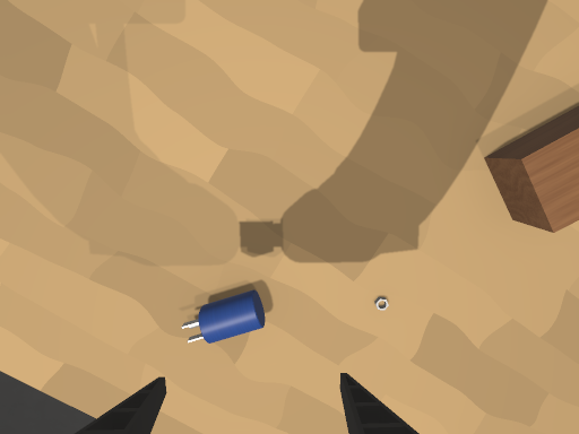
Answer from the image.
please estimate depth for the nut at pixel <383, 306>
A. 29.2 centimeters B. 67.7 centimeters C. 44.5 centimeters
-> A. 29.2 centimeters
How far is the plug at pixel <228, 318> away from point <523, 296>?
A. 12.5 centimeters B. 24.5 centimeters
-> B. 24.5 centimeters
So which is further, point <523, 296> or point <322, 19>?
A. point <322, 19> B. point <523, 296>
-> B. point <523, 296>
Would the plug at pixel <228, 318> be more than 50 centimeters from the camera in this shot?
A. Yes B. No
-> B. No
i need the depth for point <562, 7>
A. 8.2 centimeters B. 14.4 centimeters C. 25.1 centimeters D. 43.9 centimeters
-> C. 25.1 centimeters
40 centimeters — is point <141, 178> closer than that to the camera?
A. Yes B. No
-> A. Yes
